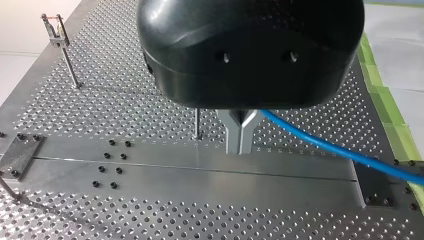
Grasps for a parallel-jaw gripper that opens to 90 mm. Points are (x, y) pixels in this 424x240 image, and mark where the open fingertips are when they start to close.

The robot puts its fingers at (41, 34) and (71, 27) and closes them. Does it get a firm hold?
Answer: Yes

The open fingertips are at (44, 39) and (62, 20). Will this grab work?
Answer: Yes

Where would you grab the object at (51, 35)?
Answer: [[39, 31], [73, 28]]

